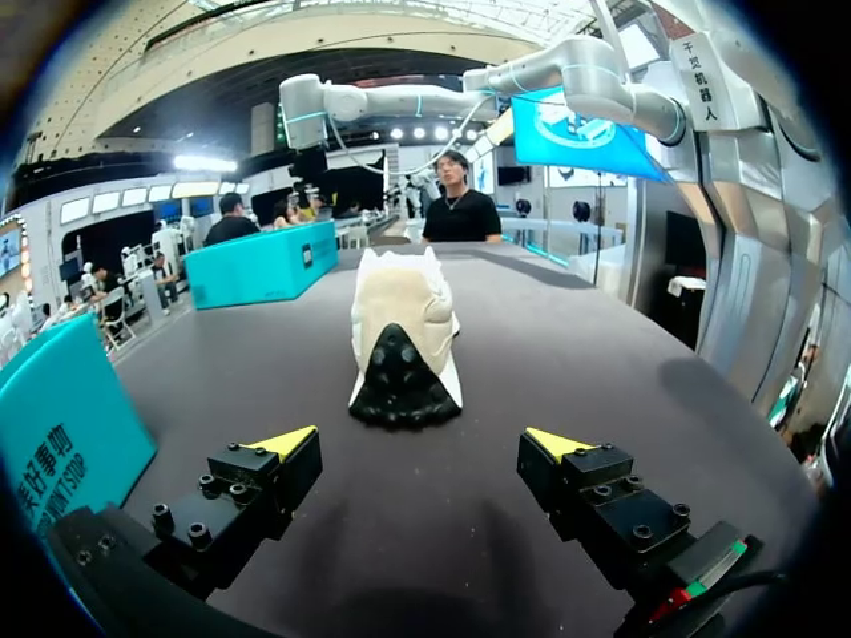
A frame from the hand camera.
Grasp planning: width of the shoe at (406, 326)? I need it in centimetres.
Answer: 7.2 centimetres
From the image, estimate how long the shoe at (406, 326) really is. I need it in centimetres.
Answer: 12.5 centimetres
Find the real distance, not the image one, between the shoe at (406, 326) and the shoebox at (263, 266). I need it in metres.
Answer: 0.455 metres
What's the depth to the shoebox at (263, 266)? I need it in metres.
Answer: 0.497 metres
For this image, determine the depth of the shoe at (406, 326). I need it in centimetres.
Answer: 18.6 centimetres
